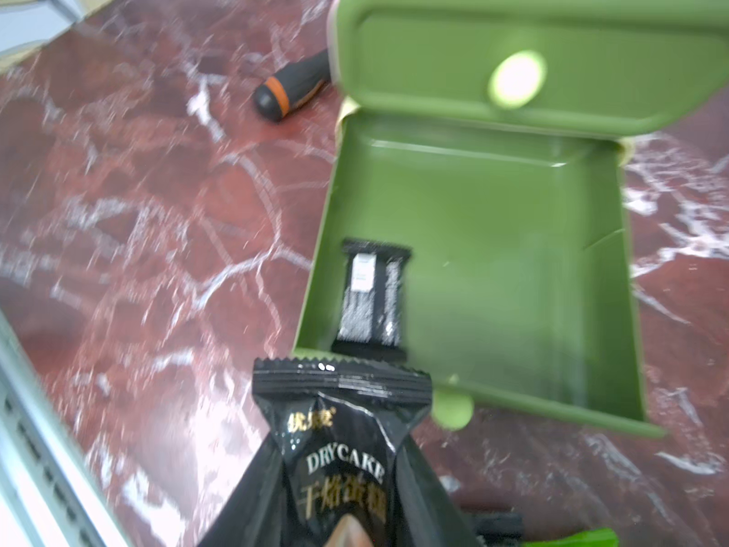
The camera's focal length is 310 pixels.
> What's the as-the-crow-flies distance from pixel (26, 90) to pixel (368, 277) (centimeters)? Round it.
45 centimeters
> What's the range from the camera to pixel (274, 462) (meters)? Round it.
0.08 meters
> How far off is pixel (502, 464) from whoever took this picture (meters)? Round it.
0.22 meters
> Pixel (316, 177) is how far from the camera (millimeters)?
284 millimeters
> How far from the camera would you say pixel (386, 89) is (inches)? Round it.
7 inches
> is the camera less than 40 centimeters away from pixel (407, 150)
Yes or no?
Yes
